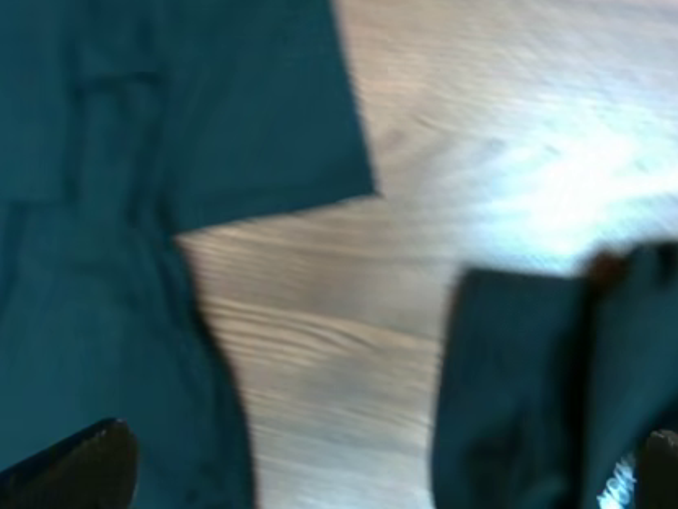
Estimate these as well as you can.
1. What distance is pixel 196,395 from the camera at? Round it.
Approximately 35 cm
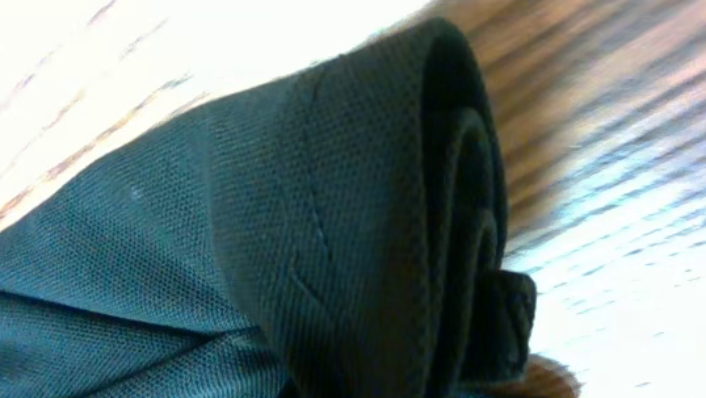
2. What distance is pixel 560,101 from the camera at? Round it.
Approximately 7 cm
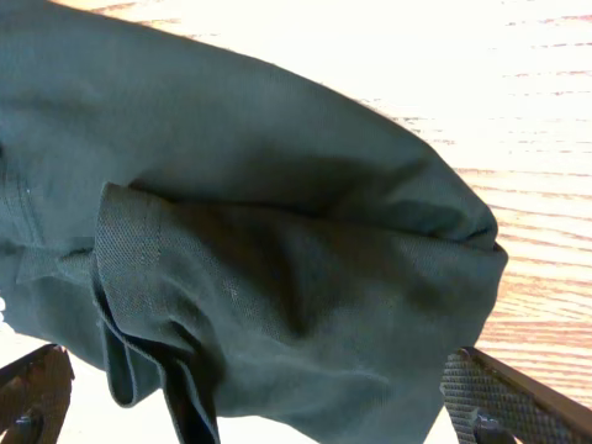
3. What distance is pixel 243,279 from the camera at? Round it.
Approximately 14 cm
